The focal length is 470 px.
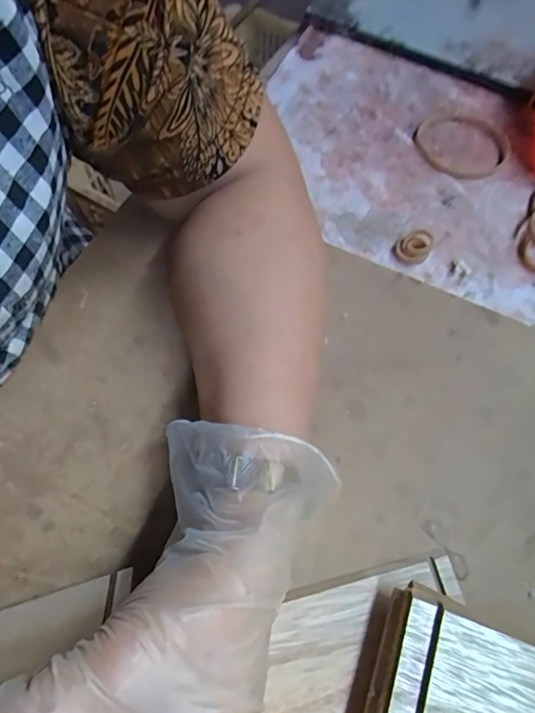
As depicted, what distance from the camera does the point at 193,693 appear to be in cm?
15.2

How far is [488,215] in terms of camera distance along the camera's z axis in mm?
329

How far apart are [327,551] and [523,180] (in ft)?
0.999

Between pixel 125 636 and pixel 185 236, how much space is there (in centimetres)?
18.5

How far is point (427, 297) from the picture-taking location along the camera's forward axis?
0.299 meters

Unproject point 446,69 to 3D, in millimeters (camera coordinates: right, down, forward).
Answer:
(144, -231, 376)

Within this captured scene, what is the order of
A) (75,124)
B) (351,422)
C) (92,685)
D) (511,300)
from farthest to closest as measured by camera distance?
(511,300)
(351,422)
(75,124)
(92,685)

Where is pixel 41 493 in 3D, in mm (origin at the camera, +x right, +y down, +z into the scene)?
(-117, 71, 242)

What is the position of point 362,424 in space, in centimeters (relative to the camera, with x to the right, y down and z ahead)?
(5.4, 3.9, 26.4)

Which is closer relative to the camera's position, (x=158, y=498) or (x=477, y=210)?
(x=158, y=498)

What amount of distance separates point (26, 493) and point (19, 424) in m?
0.039

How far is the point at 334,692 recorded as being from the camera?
208 mm

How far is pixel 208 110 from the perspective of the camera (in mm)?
212

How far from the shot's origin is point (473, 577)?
9.27 inches

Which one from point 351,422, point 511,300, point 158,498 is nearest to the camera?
point 158,498

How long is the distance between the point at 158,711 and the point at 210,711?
0.017 metres

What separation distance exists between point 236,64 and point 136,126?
57mm

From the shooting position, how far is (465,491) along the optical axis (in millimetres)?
252

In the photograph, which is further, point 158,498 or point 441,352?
point 441,352

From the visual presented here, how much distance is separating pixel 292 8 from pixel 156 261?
1.142 ft

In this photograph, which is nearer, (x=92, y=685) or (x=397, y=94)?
(x=92, y=685)

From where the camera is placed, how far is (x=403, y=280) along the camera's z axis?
0.304 m

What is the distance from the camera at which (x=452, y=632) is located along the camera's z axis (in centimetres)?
19.6
